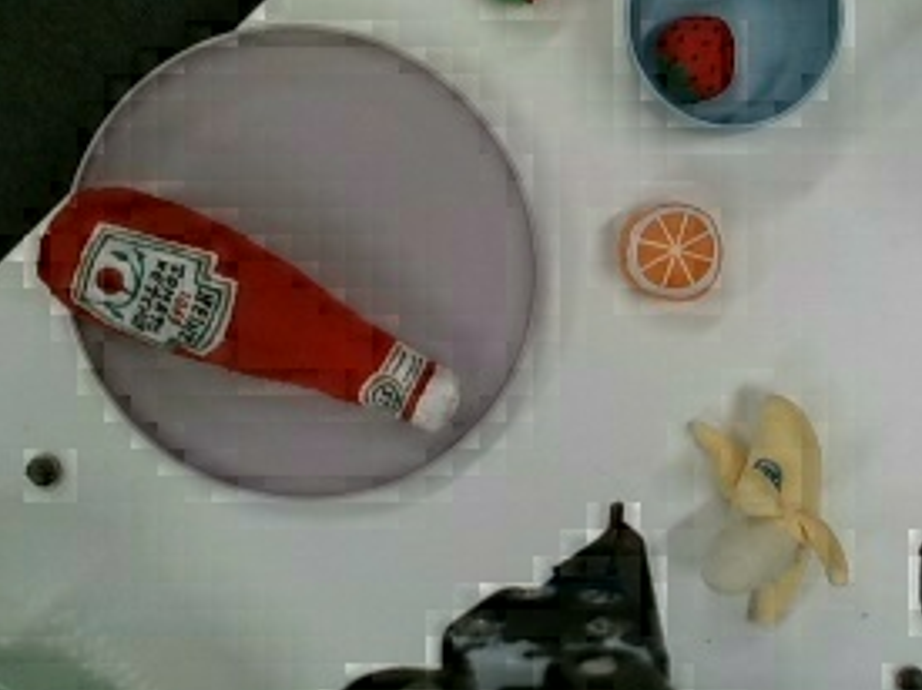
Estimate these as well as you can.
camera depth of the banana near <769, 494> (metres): 0.544
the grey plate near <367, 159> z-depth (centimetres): 57.2
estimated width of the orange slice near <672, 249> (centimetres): 5.3
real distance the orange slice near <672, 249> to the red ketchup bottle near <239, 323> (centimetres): 22.6
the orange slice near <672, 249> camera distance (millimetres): 559
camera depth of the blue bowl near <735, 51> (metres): 0.563
